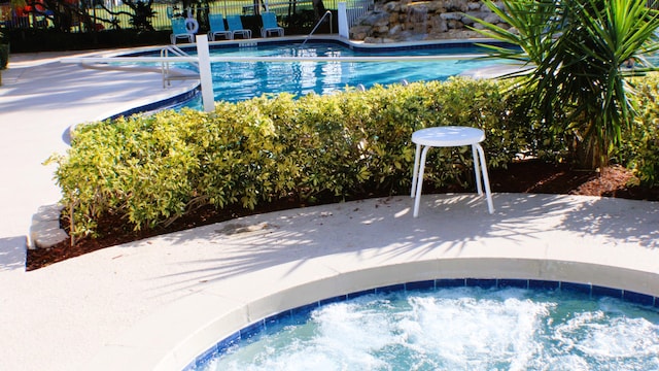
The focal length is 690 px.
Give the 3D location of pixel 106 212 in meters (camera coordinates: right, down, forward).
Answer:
(-1.74, 0.21, 5.37)

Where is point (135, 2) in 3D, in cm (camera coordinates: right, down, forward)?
(-810, -763, 2878)

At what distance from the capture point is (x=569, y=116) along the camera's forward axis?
17.9 feet

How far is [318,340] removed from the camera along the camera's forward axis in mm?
3879

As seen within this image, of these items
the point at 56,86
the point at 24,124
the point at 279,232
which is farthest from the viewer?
the point at 56,86

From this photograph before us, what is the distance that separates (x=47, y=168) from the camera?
7.07m

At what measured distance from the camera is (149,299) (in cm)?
402

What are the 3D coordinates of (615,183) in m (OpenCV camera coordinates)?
(2.33, -0.01, 5.61)

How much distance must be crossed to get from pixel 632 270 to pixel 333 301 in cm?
180

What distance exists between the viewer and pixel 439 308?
415 cm

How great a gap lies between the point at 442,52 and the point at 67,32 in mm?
13361

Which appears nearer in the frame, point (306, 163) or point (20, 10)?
point (306, 163)

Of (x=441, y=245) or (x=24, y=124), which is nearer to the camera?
(x=441, y=245)

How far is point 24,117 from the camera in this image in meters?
10.2

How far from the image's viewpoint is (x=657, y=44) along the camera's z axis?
5336 millimetres

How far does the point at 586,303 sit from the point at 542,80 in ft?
6.73

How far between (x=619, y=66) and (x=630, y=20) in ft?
1.16

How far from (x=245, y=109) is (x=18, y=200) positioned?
2202 mm

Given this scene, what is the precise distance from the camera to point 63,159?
16.4 feet

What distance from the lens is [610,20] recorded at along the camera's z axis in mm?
5121

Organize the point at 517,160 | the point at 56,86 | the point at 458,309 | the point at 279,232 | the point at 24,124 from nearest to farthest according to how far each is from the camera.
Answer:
the point at 458,309 < the point at 279,232 < the point at 517,160 < the point at 24,124 < the point at 56,86

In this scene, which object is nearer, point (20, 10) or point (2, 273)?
point (2, 273)

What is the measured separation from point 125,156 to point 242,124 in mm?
912
